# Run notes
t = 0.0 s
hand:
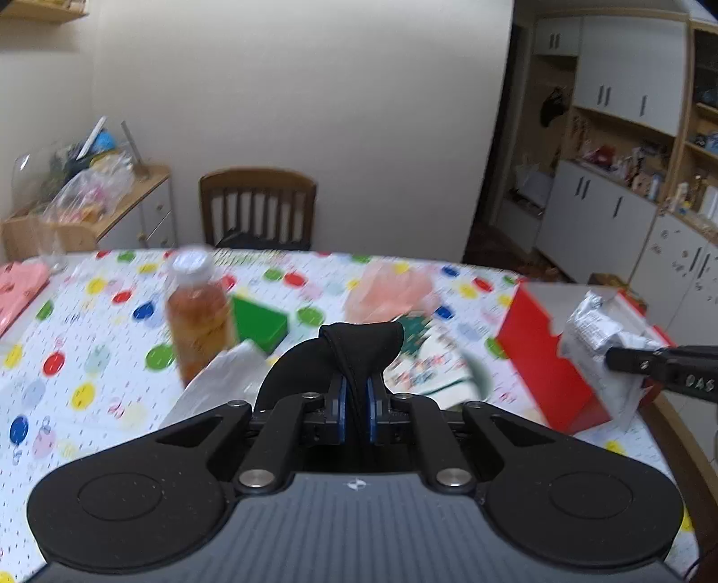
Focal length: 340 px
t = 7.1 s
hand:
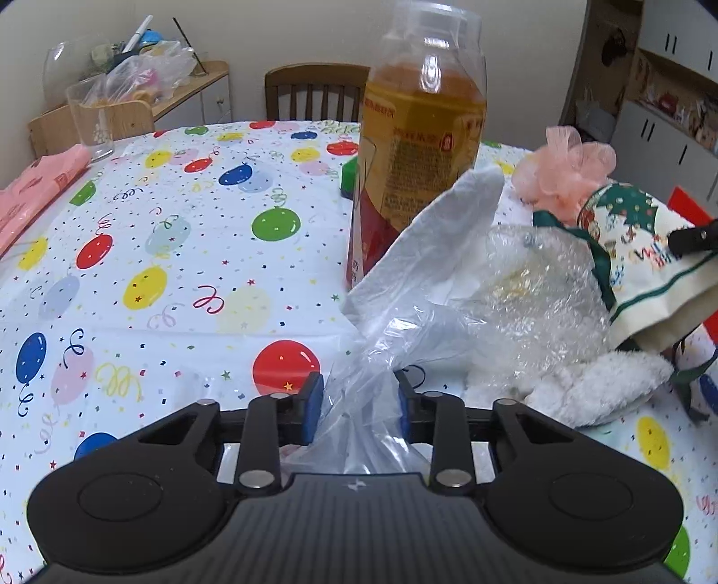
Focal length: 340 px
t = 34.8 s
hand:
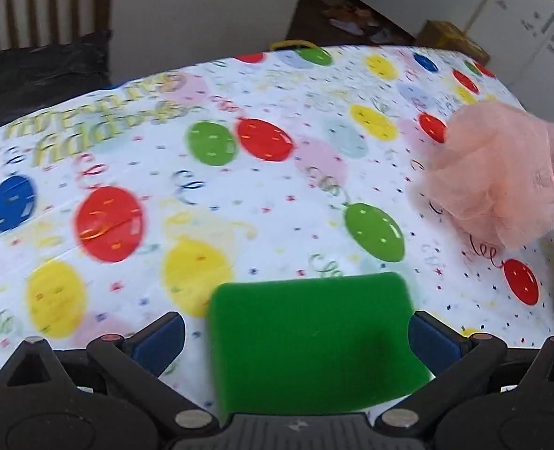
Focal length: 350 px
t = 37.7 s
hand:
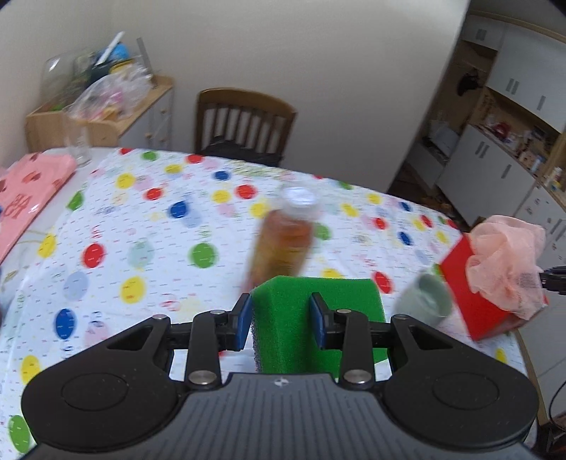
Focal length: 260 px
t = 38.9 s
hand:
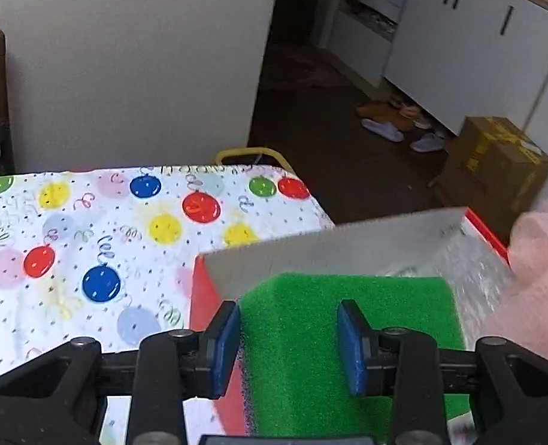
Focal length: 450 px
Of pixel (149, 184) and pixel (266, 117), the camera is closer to pixel (149, 184).
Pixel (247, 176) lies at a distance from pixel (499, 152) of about 53 inches.
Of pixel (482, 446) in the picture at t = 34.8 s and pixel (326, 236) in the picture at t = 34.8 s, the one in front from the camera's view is pixel (482, 446) in the picture at t = 34.8 s.
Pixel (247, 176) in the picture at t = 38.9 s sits 22 inches from the camera.
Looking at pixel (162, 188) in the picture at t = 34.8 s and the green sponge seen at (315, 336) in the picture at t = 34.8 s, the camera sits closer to the green sponge seen at (315, 336) in the picture at t = 34.8 s.
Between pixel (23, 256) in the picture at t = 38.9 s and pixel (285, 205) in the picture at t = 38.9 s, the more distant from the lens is pixel (285, 205) in the picture at t = 38.9 s.
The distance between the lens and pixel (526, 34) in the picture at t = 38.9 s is 62 inches.
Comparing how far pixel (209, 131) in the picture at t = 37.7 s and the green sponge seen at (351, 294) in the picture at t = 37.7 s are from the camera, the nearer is the green sponge seen at (351, 294) in the picture at t = 37.7 s.
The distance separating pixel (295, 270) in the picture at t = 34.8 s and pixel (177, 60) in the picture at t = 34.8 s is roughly 40 inches.
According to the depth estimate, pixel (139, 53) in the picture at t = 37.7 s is 32 inches from the camera.
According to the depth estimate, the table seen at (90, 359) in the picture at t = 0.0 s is 14 inches from the camera.
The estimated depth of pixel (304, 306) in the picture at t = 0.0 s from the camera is 21 inches.
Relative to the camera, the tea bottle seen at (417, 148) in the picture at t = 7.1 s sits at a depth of 6 inches.
